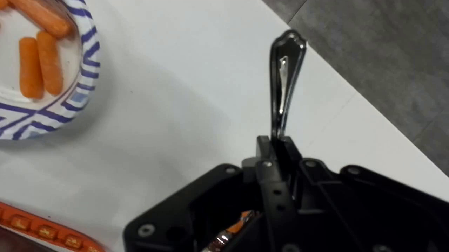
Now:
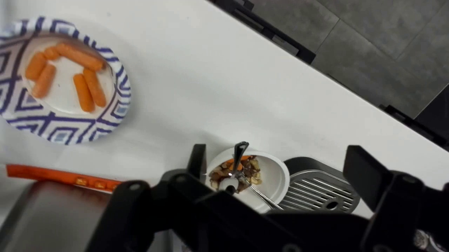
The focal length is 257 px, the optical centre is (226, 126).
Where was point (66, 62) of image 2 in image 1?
[18, 18]
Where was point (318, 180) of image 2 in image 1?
out of view
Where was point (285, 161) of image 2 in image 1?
hidden
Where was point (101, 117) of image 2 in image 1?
[47, 108]
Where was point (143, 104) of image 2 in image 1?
[118, 106]
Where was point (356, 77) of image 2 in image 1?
hidden
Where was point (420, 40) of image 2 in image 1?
[434, 127]
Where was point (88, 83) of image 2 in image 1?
[40, 52]
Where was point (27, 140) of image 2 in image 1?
out of view
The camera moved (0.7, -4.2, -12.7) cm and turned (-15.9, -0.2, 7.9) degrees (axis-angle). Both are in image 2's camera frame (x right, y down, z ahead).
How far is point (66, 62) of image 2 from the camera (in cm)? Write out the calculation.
In image 1: (18, 18)
Lens distortion: small
Corrected for the turn = (18, 18) rotated by (15.9, 0.2, -7.9) degrees = (-34, -42)
Parallax in y = -42 - 62 = -104 px
Pixels from centre = -42 - 126 = -168 px
Depth = (focal length × move down - pixels from centre × move ahead) / parallax = (257 × (-4.2) - (-168) × (-12.7)) / (-104) = (-1079.4 - 2133.6) / (-104) = -3213 / (-104) = 30.9 cm
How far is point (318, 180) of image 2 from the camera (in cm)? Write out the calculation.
In image 1: out of view, so can't triangulate
Depth by eye ≈ 46.9 cm
